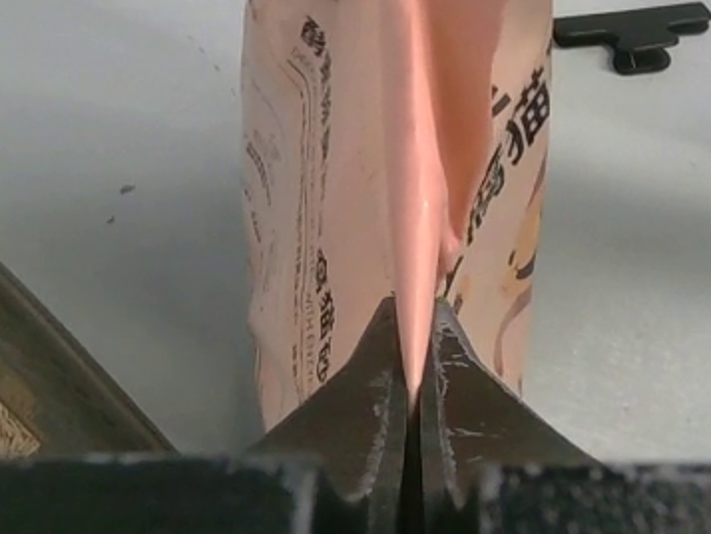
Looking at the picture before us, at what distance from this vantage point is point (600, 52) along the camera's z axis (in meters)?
0.466

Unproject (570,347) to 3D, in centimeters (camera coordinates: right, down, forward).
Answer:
(11.5, 4.3, 40.8)

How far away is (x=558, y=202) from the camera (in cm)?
43.5

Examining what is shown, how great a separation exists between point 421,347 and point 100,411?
253 millimetres

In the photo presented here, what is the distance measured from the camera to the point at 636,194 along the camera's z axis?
17.15 inches

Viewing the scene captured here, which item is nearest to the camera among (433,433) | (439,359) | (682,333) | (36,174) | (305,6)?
(433,433)

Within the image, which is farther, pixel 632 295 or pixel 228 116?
pixel 228 116

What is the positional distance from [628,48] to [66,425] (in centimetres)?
36.5

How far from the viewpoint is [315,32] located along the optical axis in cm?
22.3

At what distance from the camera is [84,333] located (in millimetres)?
418

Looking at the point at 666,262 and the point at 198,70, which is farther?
the point at 198,70

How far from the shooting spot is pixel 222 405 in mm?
404

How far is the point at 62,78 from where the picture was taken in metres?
0.467

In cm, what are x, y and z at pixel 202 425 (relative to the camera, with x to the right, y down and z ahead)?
(-7.6, 7.9, 40.1)

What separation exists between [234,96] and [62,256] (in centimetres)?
13.0

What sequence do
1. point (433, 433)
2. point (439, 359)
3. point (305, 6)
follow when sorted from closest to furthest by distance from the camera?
point (433, 433) → point (439, 359) → point (305, 6)

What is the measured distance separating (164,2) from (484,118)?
40.4cm

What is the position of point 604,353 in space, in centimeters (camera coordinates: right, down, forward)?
(13.3, 4.6, 40.7)

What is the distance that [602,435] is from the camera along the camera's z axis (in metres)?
0.393

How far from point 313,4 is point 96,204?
0.253 m

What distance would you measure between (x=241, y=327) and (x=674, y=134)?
27.5 centimetres

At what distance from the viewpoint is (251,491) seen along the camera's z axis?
36 mm

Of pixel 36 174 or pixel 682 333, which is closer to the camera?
pixel 682 333
